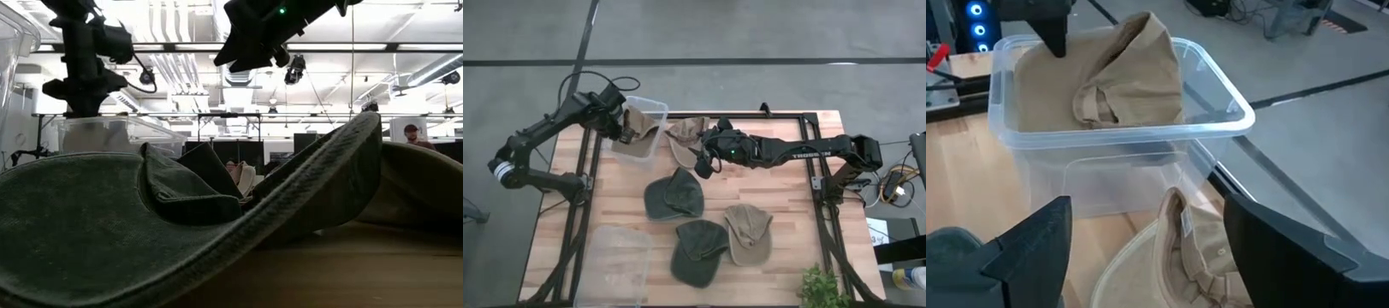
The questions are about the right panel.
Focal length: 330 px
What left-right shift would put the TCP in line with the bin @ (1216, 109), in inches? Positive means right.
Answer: 3.8
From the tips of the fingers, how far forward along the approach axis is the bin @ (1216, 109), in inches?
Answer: 10.9
